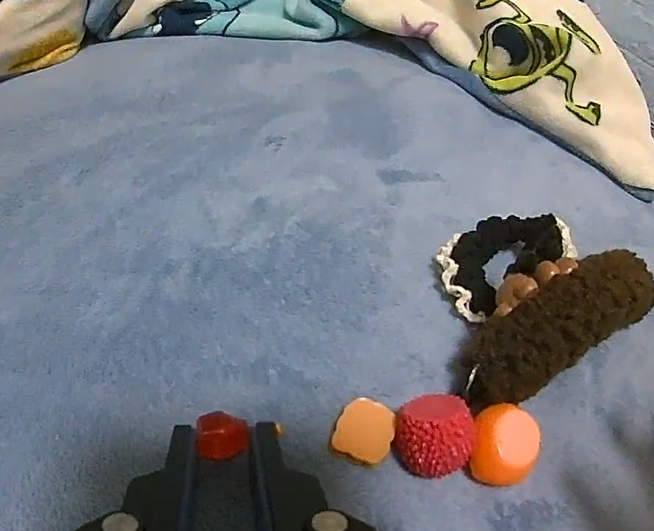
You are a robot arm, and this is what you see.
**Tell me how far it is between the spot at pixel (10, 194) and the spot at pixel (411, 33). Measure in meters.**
0.338 m

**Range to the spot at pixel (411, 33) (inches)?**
14.2 in

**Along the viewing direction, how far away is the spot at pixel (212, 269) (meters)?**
0.170 m

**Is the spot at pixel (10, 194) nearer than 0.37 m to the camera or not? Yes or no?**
Yes

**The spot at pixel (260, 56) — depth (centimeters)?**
35.0 cm

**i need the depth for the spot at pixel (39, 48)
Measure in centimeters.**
31.4 cm

